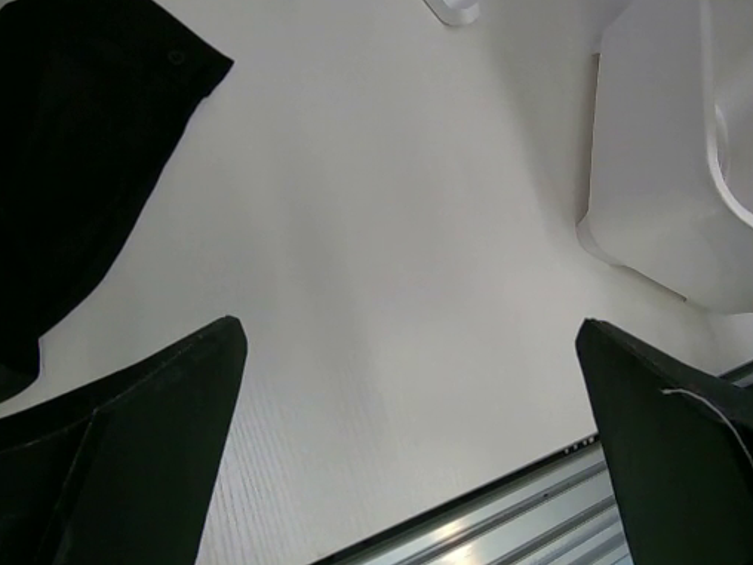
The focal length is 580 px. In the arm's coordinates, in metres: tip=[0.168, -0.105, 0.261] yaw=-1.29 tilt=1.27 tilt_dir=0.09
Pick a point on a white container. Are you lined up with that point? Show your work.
White container: pixel (713, 160)
Spot straight below the gripper: (205, 406)
Error right in the picture ≈ 0.309 m
Error up in the picture ≈ 0.184 m
Picture right, in the arm's axes = (cos(yaw), sin(yaw)) = (cos(-1.29), sin(-1.29)) = (0.277, -0.961)
Picture up, in the arm's axes = (-sin(yaw), cos(yaw)) = (0.961, 0.277)
Move = error right * picture right + error up * picture up = 0.309 * (0.277, -0.961) + 0.184 * (0.961, 0.277) = (0.262, -0.246) m
Goal = tip + move = (0.168, -0.105) + (0.262, -0.246) = (0.430, -0.351) m
Distance to move = sqrt(0.262^2 + (-0.246)^2) = 0.359 m
Lined up (within 0.02 m)? 0.359 >= 0.02, so no
